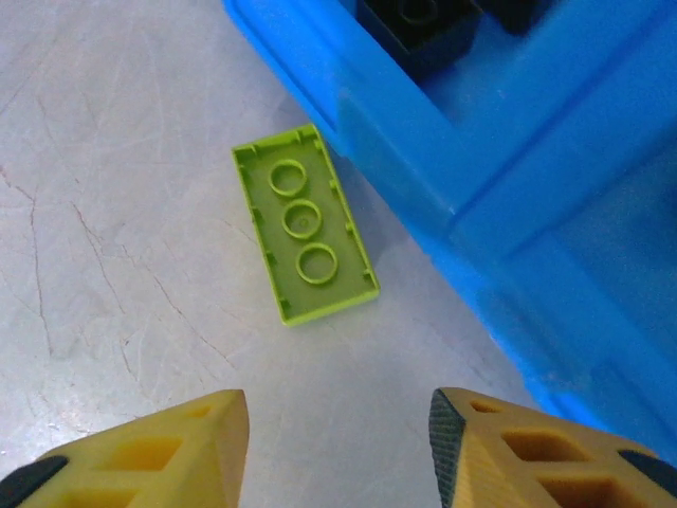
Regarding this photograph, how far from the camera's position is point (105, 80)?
0.170 meters

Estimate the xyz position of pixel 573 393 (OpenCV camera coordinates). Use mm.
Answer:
(51, 29, 88)

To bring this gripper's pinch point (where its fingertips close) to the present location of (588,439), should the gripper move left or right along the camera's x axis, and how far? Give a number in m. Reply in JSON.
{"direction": "right", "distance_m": 0.039}

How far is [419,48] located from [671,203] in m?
0.100

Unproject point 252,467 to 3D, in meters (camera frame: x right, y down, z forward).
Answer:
(-0.025, 0.065, 0.127)

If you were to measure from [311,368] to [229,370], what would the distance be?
1.06 inches

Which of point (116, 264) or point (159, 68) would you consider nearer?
point (116, 264)

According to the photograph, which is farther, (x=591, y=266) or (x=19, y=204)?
(x=19, y=204)

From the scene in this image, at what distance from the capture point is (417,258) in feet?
0.468

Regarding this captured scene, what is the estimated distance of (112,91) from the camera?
0.168 m

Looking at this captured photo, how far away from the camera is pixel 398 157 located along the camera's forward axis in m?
0.093

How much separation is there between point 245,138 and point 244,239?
41mm

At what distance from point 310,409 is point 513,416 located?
0.233 feet

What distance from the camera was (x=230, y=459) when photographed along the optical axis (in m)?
0.079

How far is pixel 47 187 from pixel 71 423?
0.087m

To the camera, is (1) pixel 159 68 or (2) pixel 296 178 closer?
(2) pixel 296 178

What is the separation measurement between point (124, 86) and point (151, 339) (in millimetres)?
105

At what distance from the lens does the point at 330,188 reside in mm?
139

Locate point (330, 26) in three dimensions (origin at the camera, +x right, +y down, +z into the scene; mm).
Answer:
(-1, -56, 101)

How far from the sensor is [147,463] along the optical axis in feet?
0.236

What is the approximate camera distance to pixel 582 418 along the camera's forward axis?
0.092 meters

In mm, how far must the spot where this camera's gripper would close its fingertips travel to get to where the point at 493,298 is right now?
43

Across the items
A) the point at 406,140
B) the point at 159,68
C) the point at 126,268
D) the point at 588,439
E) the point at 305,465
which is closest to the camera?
the point at 588,439

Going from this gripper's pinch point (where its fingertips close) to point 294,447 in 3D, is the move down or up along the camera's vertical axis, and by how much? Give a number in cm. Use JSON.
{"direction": "down", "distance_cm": 2.4}

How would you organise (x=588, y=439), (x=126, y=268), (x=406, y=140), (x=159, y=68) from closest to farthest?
(x=588, y=439) → (x=406, y=140) → (x=126, y=268) → (x=159, y=68)

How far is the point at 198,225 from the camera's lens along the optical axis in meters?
0.150

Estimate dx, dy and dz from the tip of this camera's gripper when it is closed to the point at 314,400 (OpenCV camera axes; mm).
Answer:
(-7, 11, 39)
